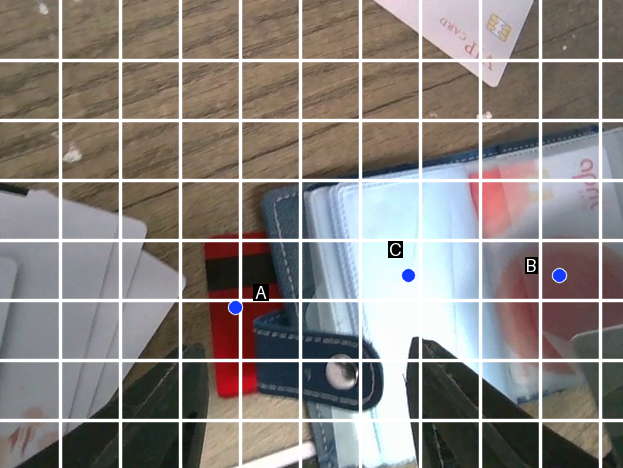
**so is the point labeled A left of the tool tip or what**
yes

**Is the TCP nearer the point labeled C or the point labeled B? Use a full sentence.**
Relative to the fingertips, the closer of the point labeled C and the point labeled B is the point labeled C.

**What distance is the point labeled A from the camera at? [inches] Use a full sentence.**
The point labeled A appears at a camera distance of 5.5 inches.

